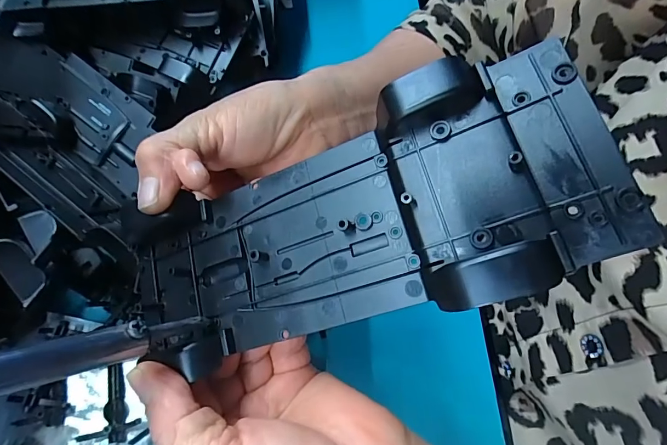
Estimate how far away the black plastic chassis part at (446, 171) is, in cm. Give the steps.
Edges: (142, 359), (625, 164)
Real size ≈ 19.5 cm
Apparent size = √((625 - 142)² + (359 - 164)²) = 521 px
Focal length ≈ 410 px
Depth = focal length × real size / apparent size = 410 × 19.5 / 521 = 15.3 cm
